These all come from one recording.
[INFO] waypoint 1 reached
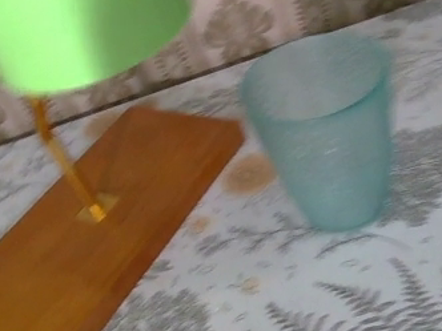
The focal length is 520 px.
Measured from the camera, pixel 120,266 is 0.33 metres away.
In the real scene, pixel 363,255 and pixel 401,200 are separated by 0.05 metres, point to point.
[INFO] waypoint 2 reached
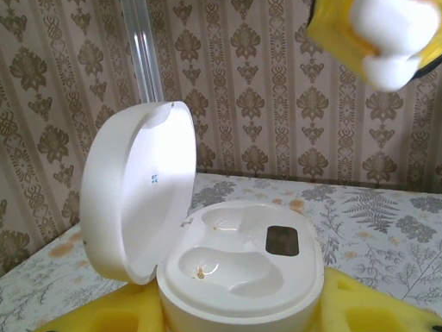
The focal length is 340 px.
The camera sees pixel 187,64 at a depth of 0.79 metres.
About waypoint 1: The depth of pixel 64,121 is 0.54 metres.
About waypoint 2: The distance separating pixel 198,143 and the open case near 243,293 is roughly 0.81 metres.
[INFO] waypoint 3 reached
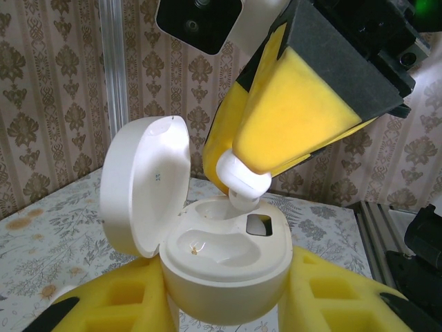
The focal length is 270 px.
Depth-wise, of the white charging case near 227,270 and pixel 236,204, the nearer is the white charging case near 227,270.
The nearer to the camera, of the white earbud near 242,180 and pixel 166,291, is pixel 166,291.
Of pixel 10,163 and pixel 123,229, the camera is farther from pixel 10,163.
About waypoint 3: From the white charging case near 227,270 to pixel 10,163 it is 0.66 metres.
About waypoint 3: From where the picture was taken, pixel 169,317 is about 0.07 metres away.
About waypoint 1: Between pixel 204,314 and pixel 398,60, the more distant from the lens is pixel 398,60.
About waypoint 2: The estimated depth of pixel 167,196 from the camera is 0.10 metres.
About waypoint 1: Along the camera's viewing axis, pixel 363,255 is 0.29 metres out.
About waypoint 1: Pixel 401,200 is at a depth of 0.31 metres.
